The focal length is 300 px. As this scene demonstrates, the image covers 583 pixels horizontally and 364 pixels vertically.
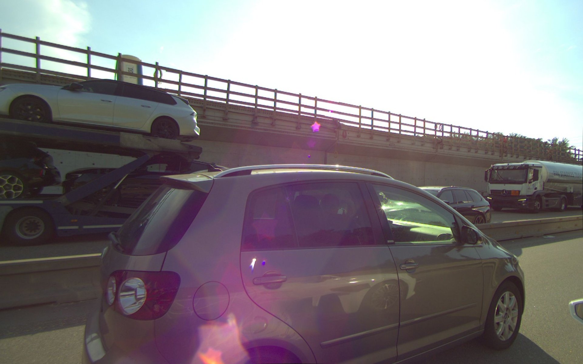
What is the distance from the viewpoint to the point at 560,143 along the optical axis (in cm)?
3593

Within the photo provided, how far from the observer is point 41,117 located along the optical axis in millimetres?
6669

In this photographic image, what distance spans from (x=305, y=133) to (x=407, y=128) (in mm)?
9098

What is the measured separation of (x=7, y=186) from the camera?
6.27 meters

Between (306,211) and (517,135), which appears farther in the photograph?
(517,135)

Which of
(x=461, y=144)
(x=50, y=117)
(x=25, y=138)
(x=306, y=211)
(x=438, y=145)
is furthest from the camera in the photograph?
(x=461, y=144)

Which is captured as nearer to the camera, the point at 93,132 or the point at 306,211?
the point at 306,211

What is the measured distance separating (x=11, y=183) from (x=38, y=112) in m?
1.59

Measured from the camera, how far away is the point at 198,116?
27.5ft

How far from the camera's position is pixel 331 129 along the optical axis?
18599 millimetres

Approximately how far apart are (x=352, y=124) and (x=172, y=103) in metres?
13.6

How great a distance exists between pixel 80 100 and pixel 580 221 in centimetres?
1735

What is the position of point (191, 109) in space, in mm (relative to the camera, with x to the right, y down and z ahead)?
(-2851, -2000, 8355)

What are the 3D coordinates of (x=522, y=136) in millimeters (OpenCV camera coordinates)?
(23673, -4789, 30957)

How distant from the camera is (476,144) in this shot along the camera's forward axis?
26.9 meters

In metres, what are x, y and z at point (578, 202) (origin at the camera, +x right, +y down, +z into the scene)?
(21.71, 1.32, 22.75)

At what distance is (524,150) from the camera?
3154cm

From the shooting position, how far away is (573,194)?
21.7m

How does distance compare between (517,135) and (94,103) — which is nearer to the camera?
(94,103)

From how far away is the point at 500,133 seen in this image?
28826 mm

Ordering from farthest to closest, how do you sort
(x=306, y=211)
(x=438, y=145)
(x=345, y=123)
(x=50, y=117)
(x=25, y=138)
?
1. (x=438, y=145)
2. (x=345, y=123)
3. (x=25, y=138)
4. (x=50, y=117)
5. (x=306, y=211)

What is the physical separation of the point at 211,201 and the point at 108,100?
24.0 feet

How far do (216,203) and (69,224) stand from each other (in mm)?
6568
